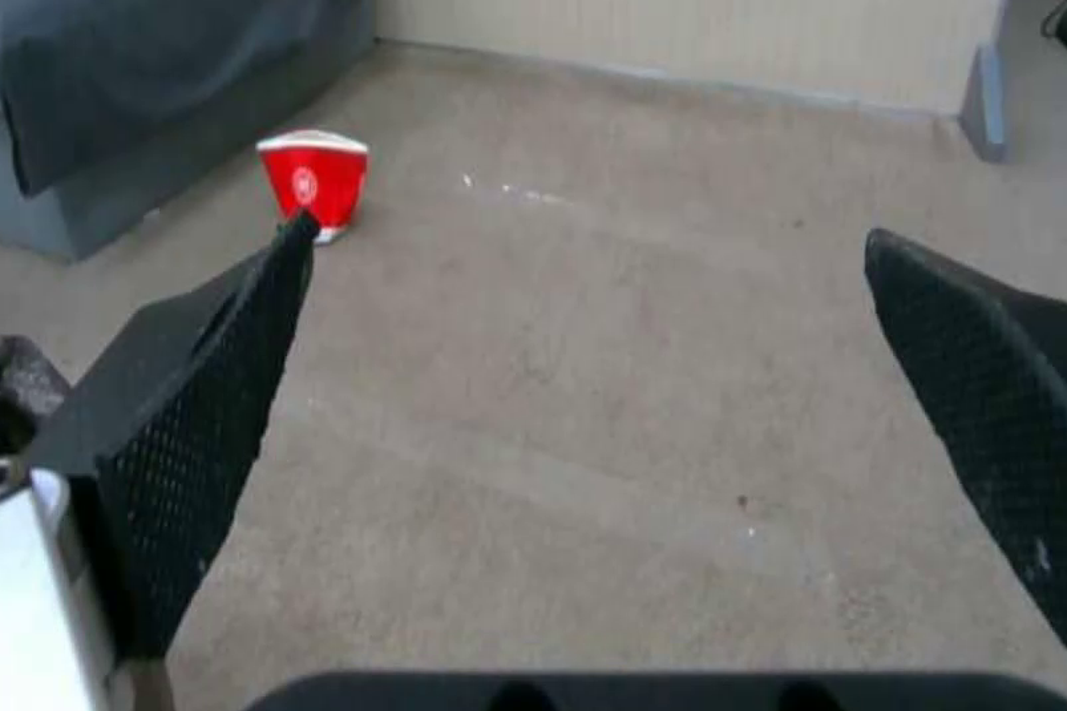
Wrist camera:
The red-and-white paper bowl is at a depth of 871 millimetres.
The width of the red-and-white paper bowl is 130 millimetres.
